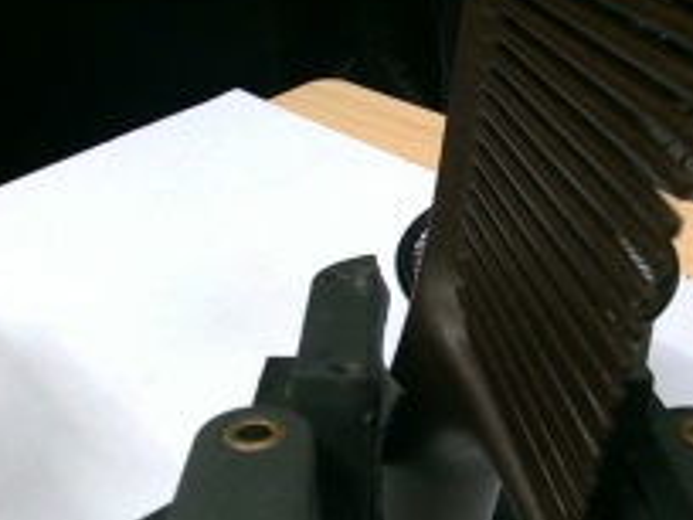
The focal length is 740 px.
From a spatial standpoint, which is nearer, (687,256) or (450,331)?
(450,331)

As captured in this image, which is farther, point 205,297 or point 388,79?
point 388,79

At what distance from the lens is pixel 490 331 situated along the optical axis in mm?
84

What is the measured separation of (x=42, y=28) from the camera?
1.13m

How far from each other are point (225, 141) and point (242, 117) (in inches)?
1.50

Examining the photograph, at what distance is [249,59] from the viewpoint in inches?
58.22

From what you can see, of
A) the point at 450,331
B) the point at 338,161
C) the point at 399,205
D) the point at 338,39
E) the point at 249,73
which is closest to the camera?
the point at 450,331

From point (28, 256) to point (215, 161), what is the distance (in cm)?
14.0

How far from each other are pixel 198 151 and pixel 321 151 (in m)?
0.09

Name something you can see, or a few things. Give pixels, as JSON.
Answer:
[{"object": "comb", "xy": [585, 158]}]

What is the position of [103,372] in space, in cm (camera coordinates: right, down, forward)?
(-11.7, 5.4, 36.0)

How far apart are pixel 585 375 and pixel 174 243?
0.40 metres

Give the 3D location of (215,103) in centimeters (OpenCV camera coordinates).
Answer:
(-10.4, -12.5, 60.1)

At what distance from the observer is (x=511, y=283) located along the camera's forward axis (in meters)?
0.08

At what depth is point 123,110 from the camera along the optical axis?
4.228ft

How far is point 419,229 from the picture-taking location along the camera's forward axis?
0.26m

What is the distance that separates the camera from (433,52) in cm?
169.5

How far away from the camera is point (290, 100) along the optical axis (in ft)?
2.11
